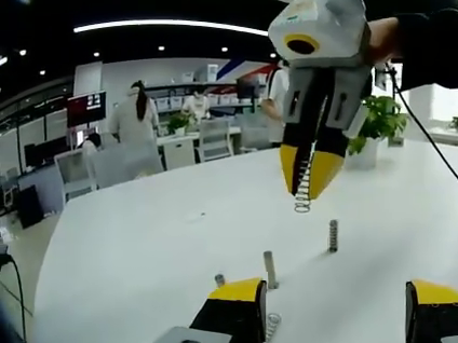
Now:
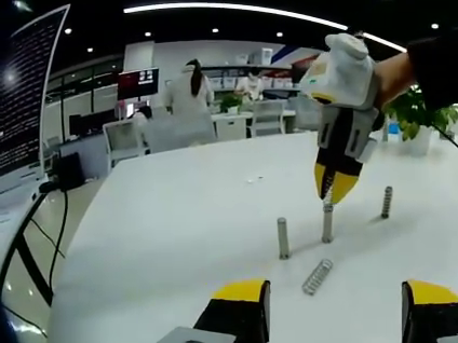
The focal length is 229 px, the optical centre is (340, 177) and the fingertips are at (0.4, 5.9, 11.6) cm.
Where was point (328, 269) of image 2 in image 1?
[278, 322]
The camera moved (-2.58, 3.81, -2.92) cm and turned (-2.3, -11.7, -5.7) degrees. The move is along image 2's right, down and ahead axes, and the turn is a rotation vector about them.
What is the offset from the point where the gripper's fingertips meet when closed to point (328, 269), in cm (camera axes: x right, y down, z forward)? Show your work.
In image 1: (278, 322)
Lens distortion: too large to triangulate
Depth by eye ≈ 26.7 cm
Right of the camera ≈ -1.4 cm
Down from the camera ≈ 11.3 cm
From the fingertips = (right, down, depth) - fingertips = (-1.4, 11.3, 26.7) - (0.4, 5.9, 11.6) = (-1.8, 5.4, 15.1) cm
Would the fingertips close on that exact spot? no
